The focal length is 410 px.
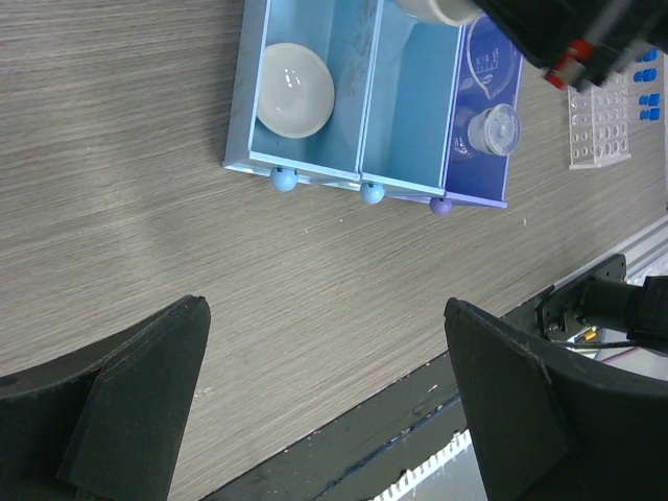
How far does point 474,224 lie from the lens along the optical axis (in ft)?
1.436

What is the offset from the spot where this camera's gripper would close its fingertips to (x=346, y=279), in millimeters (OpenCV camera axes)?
(13, 5, 214)

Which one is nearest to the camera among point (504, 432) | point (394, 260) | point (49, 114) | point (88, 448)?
point (88, 448)

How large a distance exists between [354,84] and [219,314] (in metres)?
0.193

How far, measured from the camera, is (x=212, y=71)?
0.939 ft

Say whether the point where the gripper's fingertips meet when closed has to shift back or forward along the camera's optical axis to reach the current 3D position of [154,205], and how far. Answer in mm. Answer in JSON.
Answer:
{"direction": "forward", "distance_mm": 129}

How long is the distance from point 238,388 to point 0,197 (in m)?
0.203

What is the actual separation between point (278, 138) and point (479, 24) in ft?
0.613

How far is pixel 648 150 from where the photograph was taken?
61.2cm

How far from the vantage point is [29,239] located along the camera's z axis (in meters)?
0.245

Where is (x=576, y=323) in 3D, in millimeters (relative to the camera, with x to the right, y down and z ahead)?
(320, 93, 539)

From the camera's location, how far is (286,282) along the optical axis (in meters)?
0.335

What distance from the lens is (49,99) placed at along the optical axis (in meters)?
0.242

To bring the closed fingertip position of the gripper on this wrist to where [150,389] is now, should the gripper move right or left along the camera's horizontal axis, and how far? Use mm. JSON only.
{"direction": "left", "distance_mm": 42}

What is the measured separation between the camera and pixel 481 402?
11.4 centimetres

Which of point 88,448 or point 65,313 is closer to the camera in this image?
point 88,448

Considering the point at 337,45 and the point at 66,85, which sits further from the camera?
the point at 337,45

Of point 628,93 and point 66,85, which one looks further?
point 628,93

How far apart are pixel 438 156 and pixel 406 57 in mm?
104

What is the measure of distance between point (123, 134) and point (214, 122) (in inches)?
2.37

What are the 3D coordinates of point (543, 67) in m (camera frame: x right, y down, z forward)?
(0.090, -0.080, 0.175)

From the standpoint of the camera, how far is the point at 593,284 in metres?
0.534

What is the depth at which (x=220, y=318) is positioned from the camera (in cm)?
31.1

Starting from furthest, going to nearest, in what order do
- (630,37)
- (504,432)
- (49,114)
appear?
(49,114)
(630,37)
(504,432)

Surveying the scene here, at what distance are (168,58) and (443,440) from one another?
1.463 feet

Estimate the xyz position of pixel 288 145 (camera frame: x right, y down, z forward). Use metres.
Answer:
(-0.036, -0.083, 0.316)

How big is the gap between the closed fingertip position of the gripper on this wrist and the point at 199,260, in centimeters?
17.7
